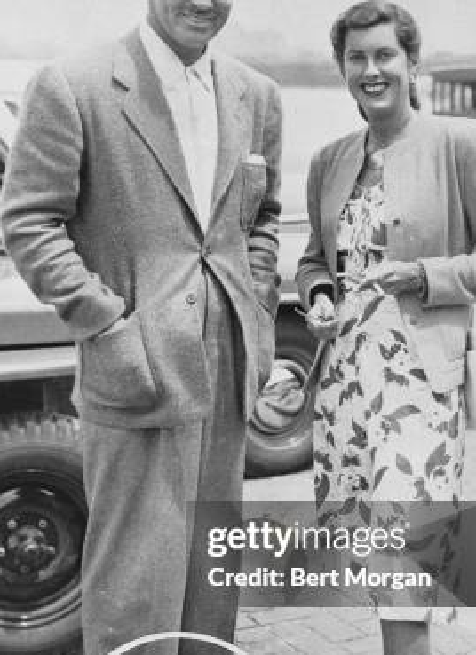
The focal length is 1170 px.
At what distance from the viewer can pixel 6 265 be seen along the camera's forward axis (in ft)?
10.3

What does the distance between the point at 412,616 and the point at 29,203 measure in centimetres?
105

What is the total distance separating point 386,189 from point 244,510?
796 mm

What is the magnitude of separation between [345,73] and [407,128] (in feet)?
0.52

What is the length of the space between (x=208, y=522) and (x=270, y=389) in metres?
1.33

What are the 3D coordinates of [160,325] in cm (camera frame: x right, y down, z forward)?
(-14, 0, 217)

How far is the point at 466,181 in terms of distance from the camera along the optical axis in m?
2.25

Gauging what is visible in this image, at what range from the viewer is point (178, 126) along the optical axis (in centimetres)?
223

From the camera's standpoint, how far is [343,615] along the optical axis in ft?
10.3

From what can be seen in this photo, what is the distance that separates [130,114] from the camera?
2.16 m

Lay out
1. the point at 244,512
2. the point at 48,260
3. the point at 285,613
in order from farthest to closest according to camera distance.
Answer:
the point at 285,613 > the point at 244,512 > the point at 48,260

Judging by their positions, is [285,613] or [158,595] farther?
[285,613]

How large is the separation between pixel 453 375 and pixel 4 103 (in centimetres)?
182

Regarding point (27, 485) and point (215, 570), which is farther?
point (27, 485)

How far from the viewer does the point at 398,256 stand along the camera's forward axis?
2.24 metres

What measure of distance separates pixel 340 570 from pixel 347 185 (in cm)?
79

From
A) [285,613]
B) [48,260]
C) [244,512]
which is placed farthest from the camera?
[285,613]

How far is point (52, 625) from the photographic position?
3.01 metres

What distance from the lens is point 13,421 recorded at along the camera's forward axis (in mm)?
2924

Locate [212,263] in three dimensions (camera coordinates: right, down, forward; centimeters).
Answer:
(-5, -12, 224)

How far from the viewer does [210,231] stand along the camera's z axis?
2243 mm

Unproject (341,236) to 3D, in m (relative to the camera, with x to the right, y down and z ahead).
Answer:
(0.21, -0.18, 2.33)

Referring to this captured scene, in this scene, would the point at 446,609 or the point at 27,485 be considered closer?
the point at 446,609
